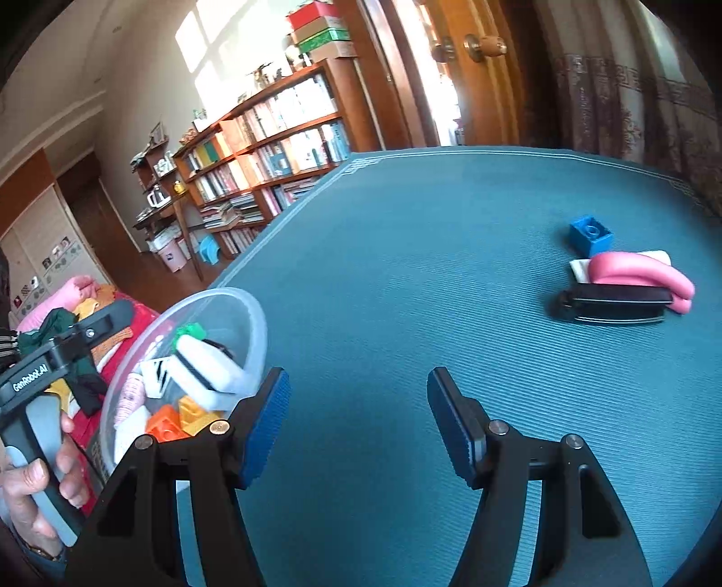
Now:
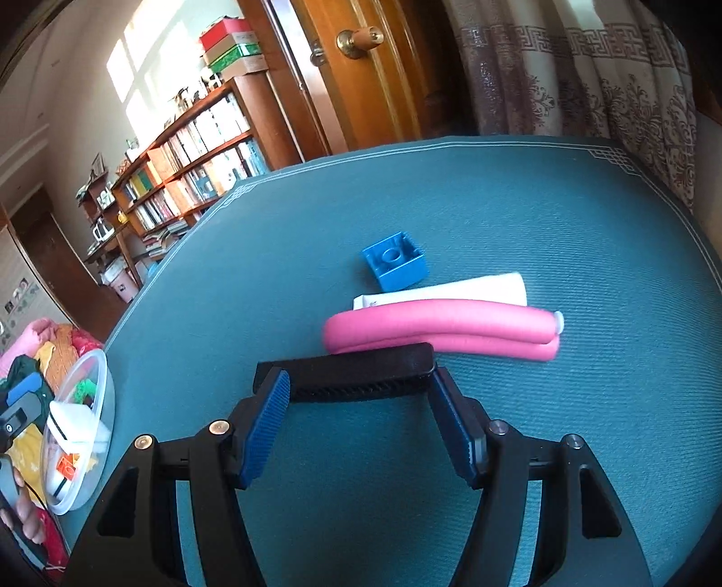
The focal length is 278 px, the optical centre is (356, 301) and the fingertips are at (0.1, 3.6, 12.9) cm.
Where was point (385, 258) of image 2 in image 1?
[588, 232]
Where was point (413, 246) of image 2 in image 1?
[603, 227]
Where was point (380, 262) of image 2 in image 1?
[587, 233]
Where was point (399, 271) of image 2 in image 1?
[601, 242]
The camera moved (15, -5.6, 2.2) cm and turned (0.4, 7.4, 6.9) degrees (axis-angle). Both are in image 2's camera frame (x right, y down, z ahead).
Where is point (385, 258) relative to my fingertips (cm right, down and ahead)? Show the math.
In image 1: (588, 232)
Lens distortion: too large to triangulate
Depth ≈ 17.5 cm
Right of the camera = (x - centre x) * depth / focal length = (385 - 356) * 17.5 / 278 = 1.8 cm
Down from the camera = (y - centre y) * depth / focal length = (258 - 301) * 17.5 / 278 = -2.7 cm
Offset = (right, down, depth) - fingertips = (1.8, -2.7, 17.5) - (0.1, 3.6, 12.9) = (1.7, -6.3, 4.6) cm
Between the fingers? no
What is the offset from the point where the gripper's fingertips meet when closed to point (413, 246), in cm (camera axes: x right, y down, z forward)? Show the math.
In image 1: (603, 227)
Lens distortion: too large to triangulate
Depth ≈ 16.9 cm
Right of the camera = (x - centre x) * depth / focal length = (413 - 356) * 16.9 / 278 = 3.5 cm
Down from the camera = (y - centre y) * depth / focal length = (246 - 301) * 16.9 / 278 = -3.3 cm
Offset = (right, down, depth) - fingertips = (3.5, -3.3, 16.9) - (0.1, 3.6, 12.9) = (3.4, -6.9, 4.0) cm
Between the fingers? no
